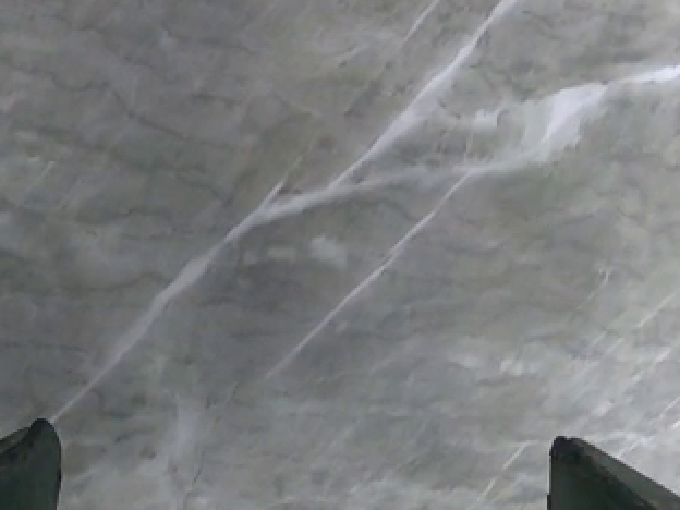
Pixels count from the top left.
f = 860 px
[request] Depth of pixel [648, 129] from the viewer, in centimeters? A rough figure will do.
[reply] 19 centimeters
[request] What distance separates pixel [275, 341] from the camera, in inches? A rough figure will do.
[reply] 7 inches
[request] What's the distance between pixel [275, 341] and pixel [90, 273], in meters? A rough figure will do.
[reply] 0.04 meters
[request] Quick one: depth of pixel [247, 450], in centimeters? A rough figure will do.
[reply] 19 centimeters
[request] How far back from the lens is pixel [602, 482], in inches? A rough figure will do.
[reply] 5 inches
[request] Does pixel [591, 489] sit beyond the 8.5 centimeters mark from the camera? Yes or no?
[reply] yes
